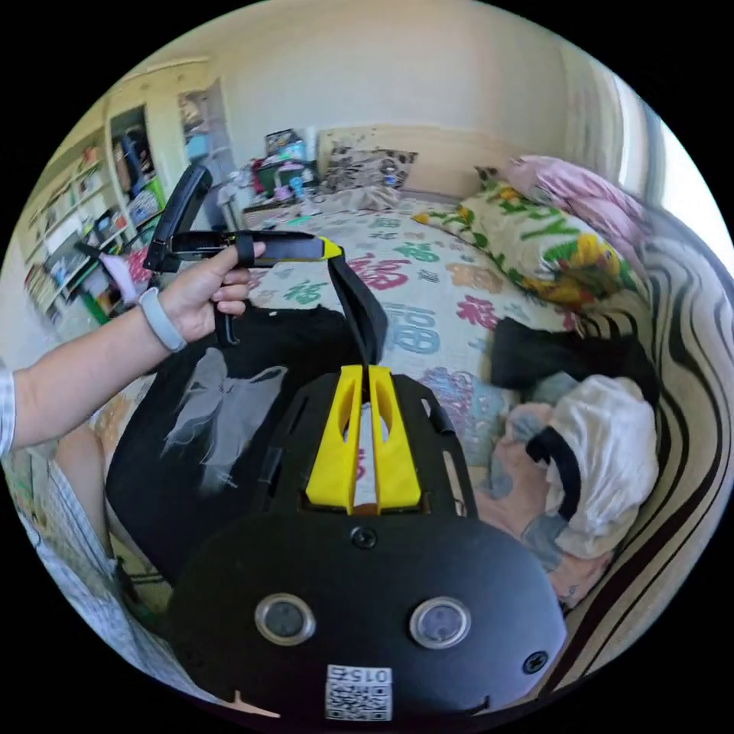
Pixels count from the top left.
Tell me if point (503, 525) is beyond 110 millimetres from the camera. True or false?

True

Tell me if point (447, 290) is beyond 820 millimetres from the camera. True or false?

False

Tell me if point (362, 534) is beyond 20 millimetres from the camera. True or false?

True

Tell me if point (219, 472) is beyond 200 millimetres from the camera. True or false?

True

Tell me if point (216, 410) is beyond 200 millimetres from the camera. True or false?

True

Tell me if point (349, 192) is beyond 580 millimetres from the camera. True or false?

True

